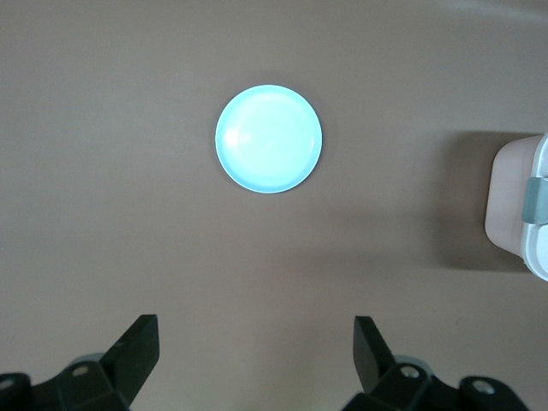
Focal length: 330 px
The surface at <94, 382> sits 9.9 cm from the camera.
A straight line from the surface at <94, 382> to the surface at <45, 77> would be 66.4 cm long.
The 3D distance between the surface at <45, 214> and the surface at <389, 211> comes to 64.0 cm.
